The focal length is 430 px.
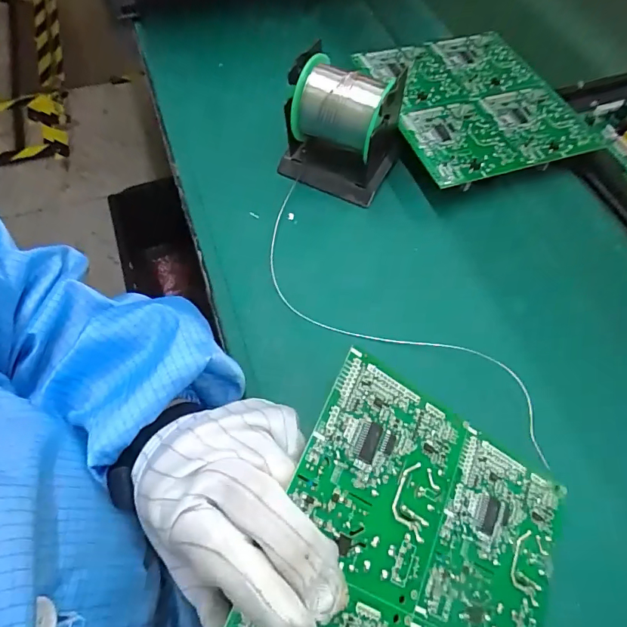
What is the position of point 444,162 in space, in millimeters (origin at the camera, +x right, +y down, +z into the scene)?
(112, -129, 370)

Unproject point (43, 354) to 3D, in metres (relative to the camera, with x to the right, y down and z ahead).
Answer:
(-0.175, 0.027, 0.280)

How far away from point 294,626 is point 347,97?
347mm

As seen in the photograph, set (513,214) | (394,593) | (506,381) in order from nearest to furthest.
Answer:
(394,593), (506,381), (513,214)

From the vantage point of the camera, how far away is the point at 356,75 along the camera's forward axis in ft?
1.112

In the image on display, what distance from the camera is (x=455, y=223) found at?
1.166 feet

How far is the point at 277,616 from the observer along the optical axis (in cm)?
15.5

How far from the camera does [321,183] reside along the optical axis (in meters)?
0.392

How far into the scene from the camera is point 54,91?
1.570 m

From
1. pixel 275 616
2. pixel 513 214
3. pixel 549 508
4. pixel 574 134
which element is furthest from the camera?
pixel 574 134

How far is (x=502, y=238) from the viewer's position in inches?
13.94

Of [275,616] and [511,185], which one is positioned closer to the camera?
[275,616]

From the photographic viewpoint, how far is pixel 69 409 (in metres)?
0.268

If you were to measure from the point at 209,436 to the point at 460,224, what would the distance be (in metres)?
0.264

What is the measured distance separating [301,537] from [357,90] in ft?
1.051

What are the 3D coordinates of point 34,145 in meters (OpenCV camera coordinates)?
(-0.965, -0.581, 1.493)

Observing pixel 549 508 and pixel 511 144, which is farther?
pixel 511 144

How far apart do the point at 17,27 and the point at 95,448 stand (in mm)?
2241

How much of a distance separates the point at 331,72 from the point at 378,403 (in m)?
0.274

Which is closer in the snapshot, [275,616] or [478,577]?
[275,616]

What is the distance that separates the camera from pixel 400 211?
0.372m

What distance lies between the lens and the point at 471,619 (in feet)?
0.692

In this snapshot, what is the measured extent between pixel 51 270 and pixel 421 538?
11.56 inches
